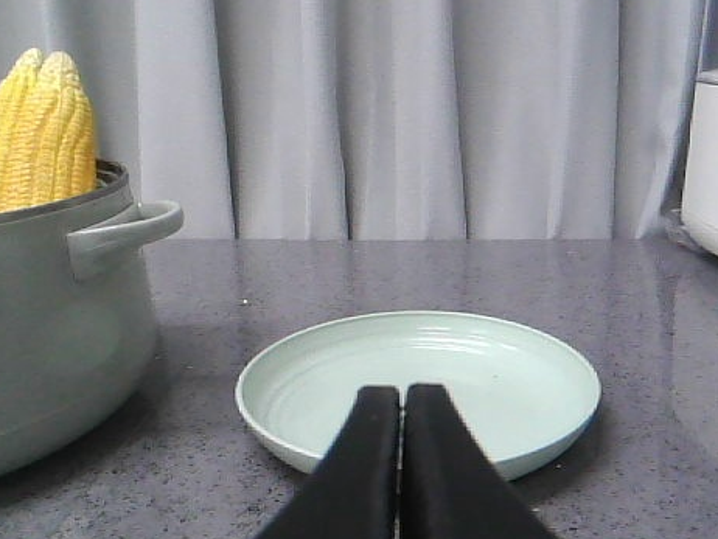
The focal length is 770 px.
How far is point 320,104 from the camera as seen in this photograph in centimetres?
78.1

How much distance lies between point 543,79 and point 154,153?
0.408 m

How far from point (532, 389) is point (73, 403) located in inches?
9.53

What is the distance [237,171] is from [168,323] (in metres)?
0.275

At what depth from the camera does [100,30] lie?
31.52 inches

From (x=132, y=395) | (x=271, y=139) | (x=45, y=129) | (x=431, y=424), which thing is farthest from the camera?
(x=271, y=139)

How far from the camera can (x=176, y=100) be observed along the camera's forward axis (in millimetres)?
799

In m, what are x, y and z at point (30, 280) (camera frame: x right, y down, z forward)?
(-0.148, 0.005, 0.362)

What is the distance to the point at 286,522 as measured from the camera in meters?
0.080

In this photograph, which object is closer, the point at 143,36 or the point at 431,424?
the point at 431,424

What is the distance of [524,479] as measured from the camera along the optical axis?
37.3cm

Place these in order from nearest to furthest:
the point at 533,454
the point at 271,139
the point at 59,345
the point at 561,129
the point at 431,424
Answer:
the point at 431,424 < the point at 533,454 < the point at 59,345 < the point at 561,129 < the point at 271,139

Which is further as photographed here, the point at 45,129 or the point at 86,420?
the point at 45,129

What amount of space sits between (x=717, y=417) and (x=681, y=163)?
0.396 meters

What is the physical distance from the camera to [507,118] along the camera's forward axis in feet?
2.582

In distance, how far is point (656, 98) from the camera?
2.479ft

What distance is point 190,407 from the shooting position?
462 mm

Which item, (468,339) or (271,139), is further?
(271,139)

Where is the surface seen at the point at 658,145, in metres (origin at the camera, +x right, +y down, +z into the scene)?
(0.302, -0.126, 0.765)

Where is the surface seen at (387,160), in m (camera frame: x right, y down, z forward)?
(0.031, -0.116, 0.816)

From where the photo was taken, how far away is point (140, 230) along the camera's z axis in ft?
1.253

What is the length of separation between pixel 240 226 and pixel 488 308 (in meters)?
0.343

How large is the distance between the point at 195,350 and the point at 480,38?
43.0 cm
